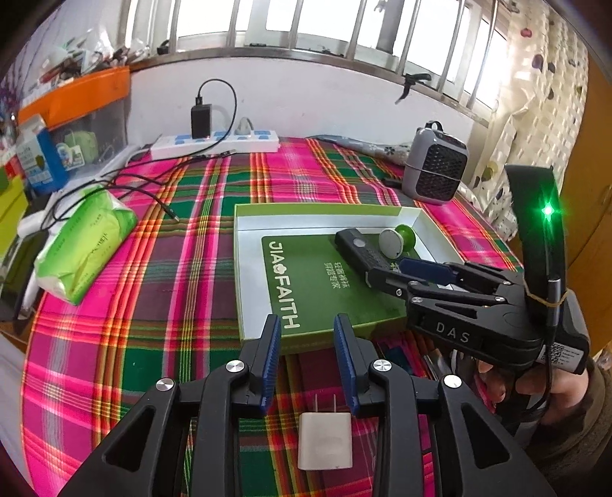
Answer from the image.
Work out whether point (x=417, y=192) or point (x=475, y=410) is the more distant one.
point (x=417, y=192)
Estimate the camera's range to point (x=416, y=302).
12.2 cm
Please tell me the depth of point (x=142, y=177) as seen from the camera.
30.3 cm
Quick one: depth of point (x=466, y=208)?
42.1 cm
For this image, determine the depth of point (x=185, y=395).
6.4 cm
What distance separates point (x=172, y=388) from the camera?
6.0 cm
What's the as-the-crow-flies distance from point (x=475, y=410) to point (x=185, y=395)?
9.4 cm
